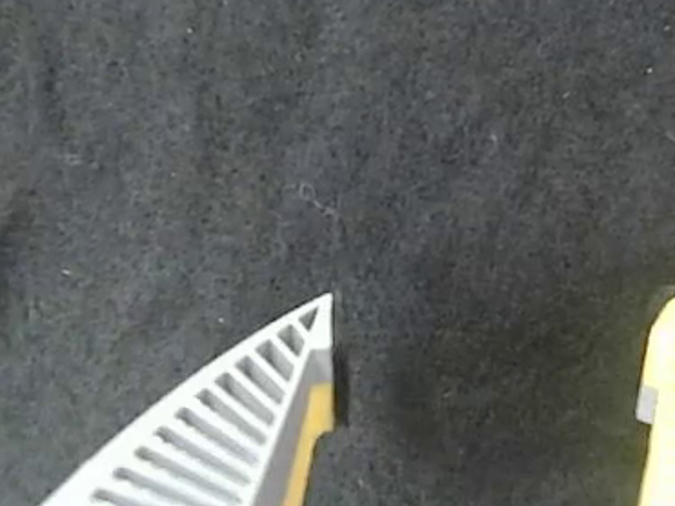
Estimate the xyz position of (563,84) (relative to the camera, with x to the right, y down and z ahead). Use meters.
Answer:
(0.038, -0.029, 0.137)

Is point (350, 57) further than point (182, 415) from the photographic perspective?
Yes

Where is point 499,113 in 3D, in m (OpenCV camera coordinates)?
(0.028, -0.024, 0.139)

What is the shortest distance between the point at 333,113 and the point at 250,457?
0.068m

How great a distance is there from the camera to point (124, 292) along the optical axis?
0.496 feet

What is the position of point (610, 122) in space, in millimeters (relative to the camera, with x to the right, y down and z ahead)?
(46, -22, 135)

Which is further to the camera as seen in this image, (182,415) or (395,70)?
(395,70)

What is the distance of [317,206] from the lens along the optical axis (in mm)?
145

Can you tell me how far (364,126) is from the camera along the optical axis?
14.3 centimetres

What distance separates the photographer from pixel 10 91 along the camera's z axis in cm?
15.4

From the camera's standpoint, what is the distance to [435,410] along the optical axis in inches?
5.59

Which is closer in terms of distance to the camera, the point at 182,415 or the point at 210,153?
the point at 182,415

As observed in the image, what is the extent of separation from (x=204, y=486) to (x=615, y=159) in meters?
0.085

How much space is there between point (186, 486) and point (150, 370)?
0.200ft

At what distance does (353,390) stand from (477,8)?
7.0 centimetres

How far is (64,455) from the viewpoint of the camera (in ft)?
0.505

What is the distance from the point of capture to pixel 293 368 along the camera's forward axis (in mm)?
112

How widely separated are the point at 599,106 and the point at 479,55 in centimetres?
2.2

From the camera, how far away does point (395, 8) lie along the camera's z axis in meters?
0.141

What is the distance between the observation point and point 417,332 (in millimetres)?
142

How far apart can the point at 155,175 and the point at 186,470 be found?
0.226ft
